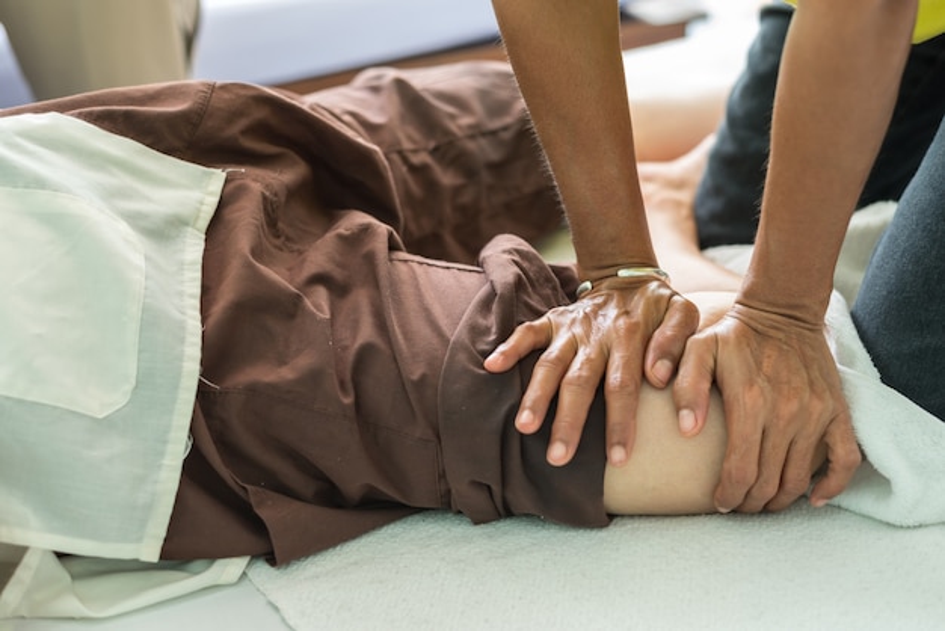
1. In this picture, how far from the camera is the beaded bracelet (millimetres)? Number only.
1105
